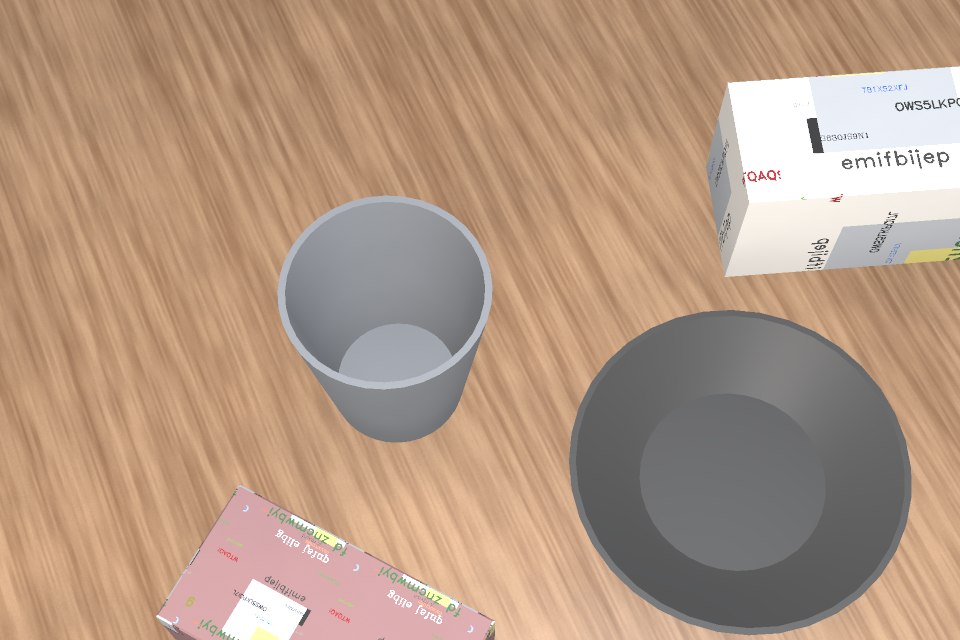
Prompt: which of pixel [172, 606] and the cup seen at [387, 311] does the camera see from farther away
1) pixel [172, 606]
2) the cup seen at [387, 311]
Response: 2)

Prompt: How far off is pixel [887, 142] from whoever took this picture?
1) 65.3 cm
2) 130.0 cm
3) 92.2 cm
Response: 1)

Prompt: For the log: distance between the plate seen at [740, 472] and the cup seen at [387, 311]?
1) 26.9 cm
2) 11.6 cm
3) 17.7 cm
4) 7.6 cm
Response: 3)

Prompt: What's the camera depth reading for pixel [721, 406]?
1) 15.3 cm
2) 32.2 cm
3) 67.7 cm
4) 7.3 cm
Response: 3)

